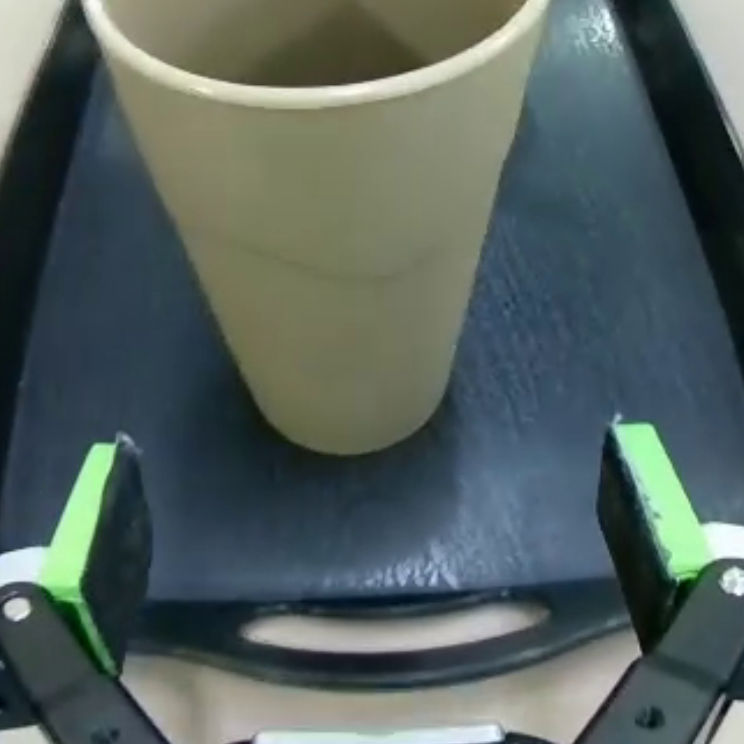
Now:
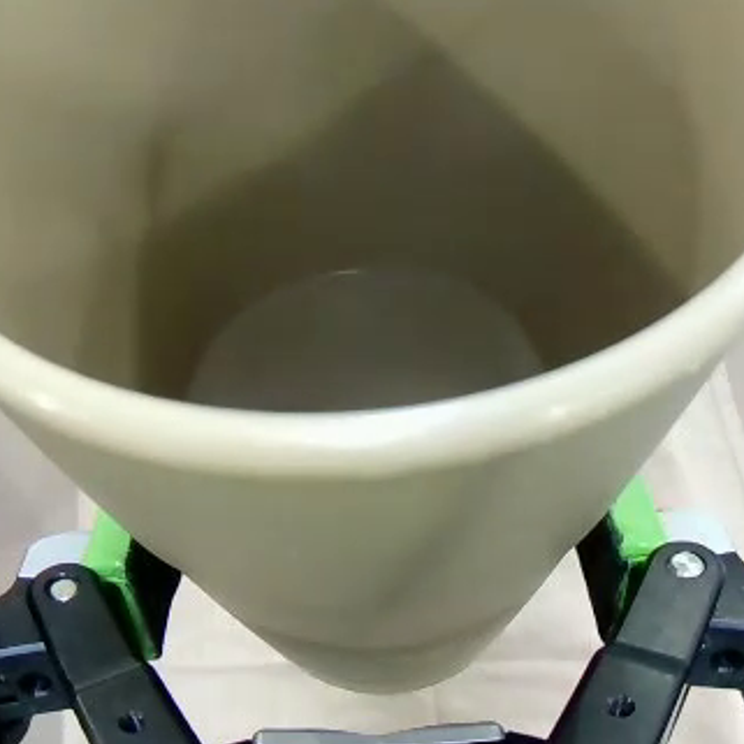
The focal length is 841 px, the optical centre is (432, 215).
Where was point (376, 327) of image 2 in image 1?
out of view
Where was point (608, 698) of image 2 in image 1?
on the gripper
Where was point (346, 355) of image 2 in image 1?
out of view
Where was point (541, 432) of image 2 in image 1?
moved
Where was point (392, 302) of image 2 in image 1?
out of view
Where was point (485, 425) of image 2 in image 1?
moved
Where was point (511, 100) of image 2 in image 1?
out of view
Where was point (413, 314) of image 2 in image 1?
out of view
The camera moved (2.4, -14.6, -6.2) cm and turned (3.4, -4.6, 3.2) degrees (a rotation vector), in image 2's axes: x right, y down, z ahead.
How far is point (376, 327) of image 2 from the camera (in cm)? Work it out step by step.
Same point in image 1: out of view, so can't triangulate
Depth ≈ 15.8 cm
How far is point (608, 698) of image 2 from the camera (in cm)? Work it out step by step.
Same point in image 1: it moves with the camera, so can't triangulate
Depth ≈ 8.0 cm
